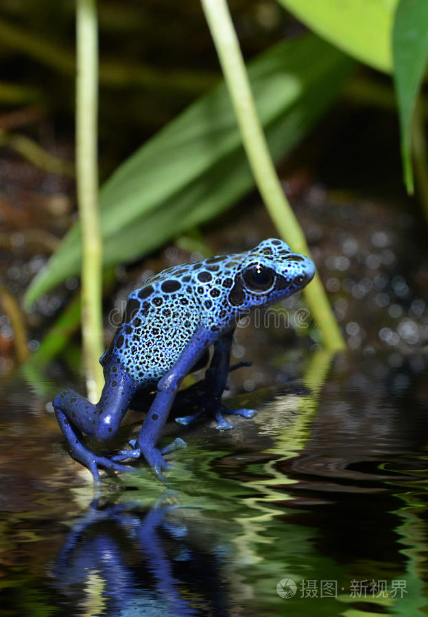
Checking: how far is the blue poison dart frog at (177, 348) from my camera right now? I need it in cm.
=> 16.9 centimetres
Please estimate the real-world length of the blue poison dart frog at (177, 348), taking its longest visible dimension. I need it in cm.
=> 4.7 centimetres
